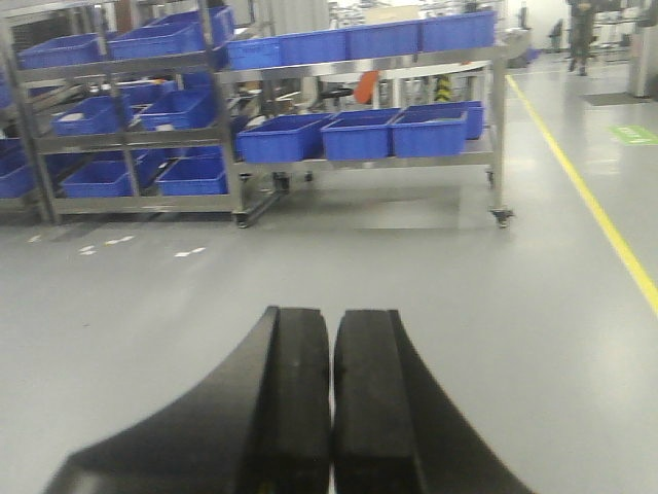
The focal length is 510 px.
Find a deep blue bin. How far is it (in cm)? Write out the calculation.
Position in the image: (463, 31)
Edge pixels: (421, 36), (494, 27)
Size in the image = sqrt((494 - 421)^2 + (36 - 27)^2) = 74 px
Physical size ≈ 32.1 cm
Depth = focal length * physical size / size in the image = 510 * 32.1 / 74 = 221.2 cm
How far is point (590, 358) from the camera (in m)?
1.541
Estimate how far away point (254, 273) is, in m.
2.410
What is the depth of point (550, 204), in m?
2.776
